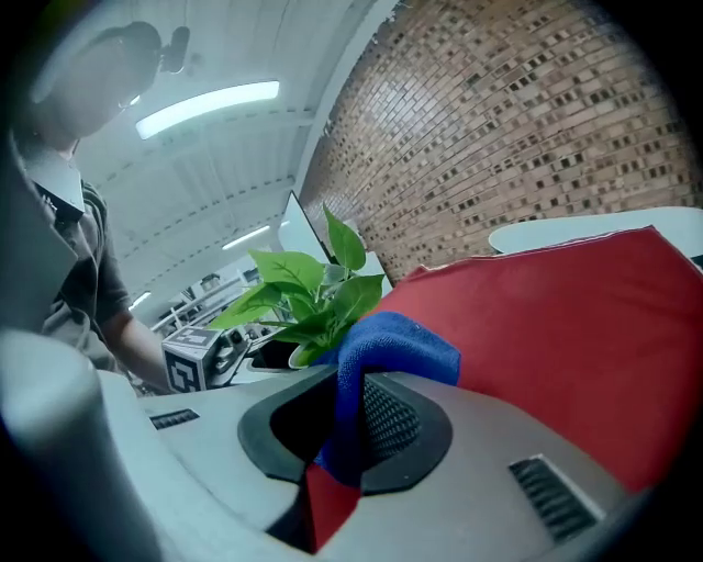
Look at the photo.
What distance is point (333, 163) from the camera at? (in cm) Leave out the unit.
203.4
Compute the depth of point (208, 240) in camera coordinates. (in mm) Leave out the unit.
3696
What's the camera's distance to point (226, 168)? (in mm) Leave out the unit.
2079
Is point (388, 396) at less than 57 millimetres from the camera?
no
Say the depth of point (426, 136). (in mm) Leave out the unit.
1011
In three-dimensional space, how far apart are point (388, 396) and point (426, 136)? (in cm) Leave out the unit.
165.7
